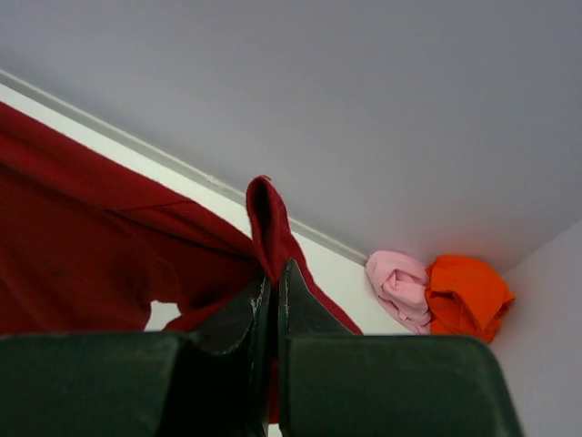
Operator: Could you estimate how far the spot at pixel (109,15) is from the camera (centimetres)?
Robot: roughly 57.2 cm
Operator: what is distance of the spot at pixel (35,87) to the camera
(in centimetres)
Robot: roughly 72.6 cm
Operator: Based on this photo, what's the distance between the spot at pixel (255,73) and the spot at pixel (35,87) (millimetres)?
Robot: roughly 503 mm
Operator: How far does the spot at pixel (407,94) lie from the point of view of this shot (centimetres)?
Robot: roughly 49.6 cm
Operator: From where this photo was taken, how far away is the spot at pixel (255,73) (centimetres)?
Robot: roughly 55.2 cm
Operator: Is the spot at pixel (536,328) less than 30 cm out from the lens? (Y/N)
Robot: N
